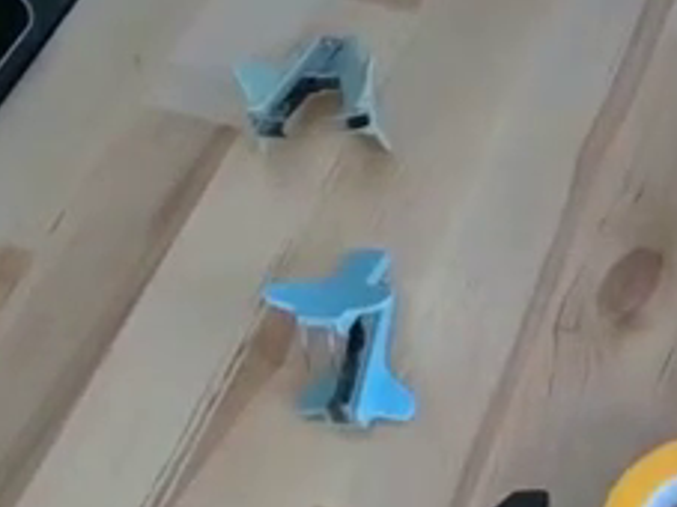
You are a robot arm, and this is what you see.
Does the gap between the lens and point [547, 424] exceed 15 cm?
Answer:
yes
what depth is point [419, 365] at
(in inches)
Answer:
12.4
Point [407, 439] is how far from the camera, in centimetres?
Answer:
30.2
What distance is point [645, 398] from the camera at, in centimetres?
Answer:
28.7
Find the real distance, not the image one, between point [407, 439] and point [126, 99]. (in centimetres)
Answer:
18.1
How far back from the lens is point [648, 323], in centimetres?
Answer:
29.9
